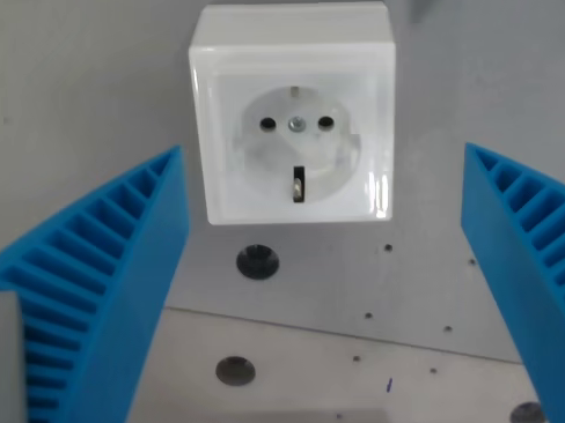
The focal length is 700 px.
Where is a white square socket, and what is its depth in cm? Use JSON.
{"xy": [293, 80], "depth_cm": 20.7}
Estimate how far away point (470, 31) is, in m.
0.250
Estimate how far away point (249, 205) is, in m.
0.225
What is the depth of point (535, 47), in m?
0.253
